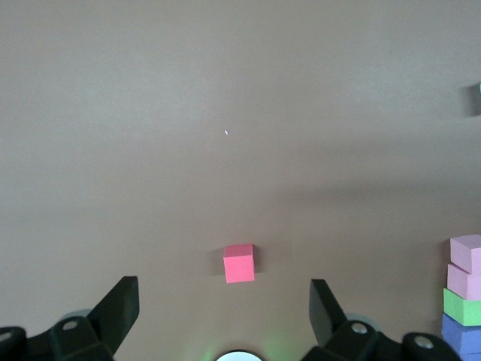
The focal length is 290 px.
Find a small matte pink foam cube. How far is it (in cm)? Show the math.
Pixel: (239, 255)
Opposite edges: (237, 244), (240, 281)
Span in pixels = sqrt((240 - 237)**2 + (281 - 244)**2) = 37 px
Actual span ~ 7.9 cm
Depth = focal length * actual span / span in pixels = 290 * 7.9 / 37 = 61.9 cm
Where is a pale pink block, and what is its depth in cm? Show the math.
Pixel: (467, 246)
Opposite edges: (465, 236), (465, 270)
Span in pixels = 270 - 236 = 34 px
Actual span ~ 7.3 cm
Depth = focal length * actual span / span in pixels = 290 * 7.3 / 34 = 62.3 cm
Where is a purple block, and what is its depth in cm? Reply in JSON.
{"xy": [461, 338], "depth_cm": 64.6}
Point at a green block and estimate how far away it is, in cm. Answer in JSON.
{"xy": [464, 311], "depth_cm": 63.0}
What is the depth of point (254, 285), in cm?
68.3
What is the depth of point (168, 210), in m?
0.645
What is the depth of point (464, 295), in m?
0.625
